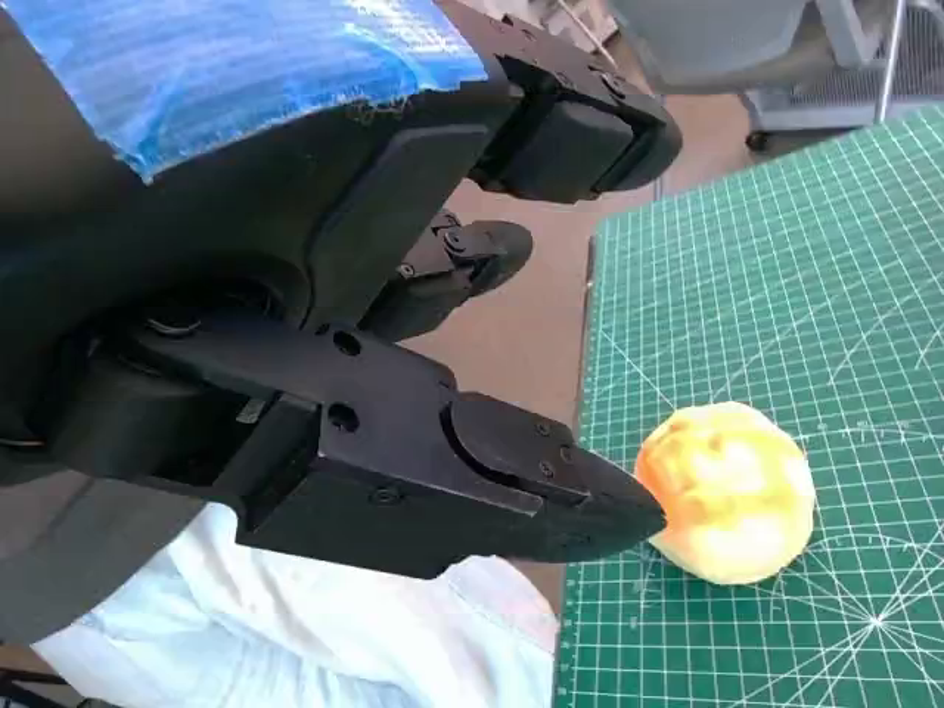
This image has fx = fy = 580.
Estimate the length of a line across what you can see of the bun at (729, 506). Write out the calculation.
Physical size ≈ 7.6 cm
Endpoints: (708, 404), (746, 583)
Apparent size = √((746 - 708)² + (583 - 404)²) = 183 px
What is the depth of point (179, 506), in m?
0.320
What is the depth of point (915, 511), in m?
0.225
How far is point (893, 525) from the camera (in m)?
0.225
